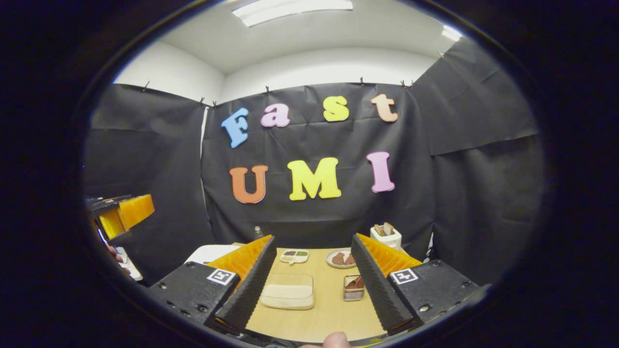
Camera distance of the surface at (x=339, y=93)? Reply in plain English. Around 1149 millimeters.
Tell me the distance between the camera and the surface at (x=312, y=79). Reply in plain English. Maybe 1366 millimeters.
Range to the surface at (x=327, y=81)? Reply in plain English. 1292 millimeters.
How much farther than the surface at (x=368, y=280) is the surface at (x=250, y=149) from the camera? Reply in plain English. The surface at (x=250, y=149) sits 1053 millimeters further back.
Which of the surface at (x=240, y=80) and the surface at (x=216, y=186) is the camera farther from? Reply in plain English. I'd go with the surface at (x=240, y=80).
